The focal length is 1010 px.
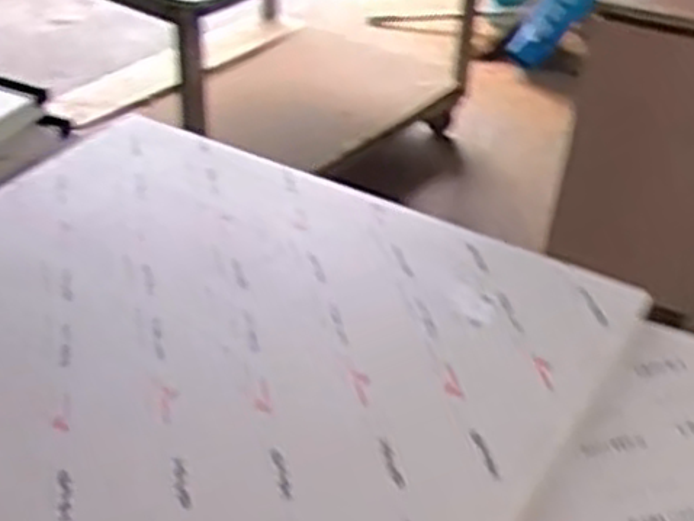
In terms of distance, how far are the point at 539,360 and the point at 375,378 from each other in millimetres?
139

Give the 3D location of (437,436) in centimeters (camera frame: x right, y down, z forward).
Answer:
(6.8, 13.2, 75.8)

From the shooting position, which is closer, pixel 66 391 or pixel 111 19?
pixel 66 391

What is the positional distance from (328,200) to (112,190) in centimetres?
20.9

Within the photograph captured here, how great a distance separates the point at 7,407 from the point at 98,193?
0.28 m

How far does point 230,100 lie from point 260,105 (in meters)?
0.07

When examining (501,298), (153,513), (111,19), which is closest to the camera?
(153,513)

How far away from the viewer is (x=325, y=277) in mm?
916

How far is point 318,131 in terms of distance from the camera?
7.473 feet

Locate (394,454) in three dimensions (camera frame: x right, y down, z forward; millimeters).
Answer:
(35, 144, 743)

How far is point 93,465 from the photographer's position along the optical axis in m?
0.71

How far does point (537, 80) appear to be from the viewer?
2.80m

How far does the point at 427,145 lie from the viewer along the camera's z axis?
8.274 feet

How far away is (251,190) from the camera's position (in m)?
1.00

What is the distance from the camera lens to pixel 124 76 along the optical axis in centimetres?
220.3

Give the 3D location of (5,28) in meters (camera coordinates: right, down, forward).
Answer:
(-0.824, -0.558, 2.465)

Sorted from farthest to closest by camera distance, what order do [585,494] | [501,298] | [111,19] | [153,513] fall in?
[111,19]
[501,298]
[585,494]
[153,513]

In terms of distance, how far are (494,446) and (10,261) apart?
440mm

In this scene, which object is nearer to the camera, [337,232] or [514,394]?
[514,394]

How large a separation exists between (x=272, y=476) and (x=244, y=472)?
0.02 meters

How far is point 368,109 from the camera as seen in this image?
2.39m

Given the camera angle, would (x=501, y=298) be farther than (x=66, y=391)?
Yes

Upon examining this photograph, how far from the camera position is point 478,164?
2508 mm
